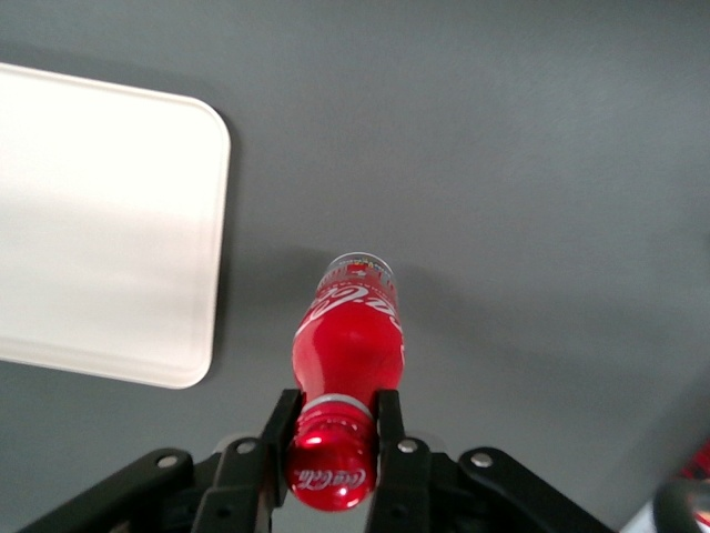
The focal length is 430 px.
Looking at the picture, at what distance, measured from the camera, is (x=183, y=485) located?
103 millimetres

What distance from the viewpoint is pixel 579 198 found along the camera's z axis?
0.371 m

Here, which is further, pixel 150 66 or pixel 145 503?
pixel 150 66

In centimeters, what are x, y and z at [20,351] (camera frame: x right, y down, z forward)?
(-33.3, 8.3, 41.4)

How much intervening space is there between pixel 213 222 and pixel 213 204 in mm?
16

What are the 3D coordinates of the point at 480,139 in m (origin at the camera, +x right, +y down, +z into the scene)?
(0.102, -0.108, 0.360)

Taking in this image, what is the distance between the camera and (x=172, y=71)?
13.80 inches

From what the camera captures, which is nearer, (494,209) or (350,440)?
(350,440)

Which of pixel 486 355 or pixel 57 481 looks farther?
pixel 57 481

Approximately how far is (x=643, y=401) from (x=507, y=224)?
23.2cm

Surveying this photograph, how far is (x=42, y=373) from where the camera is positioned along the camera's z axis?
1.392 ft

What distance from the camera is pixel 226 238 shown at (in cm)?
38.6

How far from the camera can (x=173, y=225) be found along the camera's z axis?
382 mm

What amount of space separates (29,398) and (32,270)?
0.139 meters

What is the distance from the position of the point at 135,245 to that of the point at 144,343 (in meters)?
0.097

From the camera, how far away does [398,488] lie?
0.089m

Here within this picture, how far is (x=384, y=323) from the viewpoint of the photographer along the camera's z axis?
0.185 m

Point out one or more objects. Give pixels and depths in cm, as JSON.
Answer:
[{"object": "coke bottle", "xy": [345, 350], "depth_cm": 16.7}, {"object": "tray", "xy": [100, 218], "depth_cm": 38.1}]
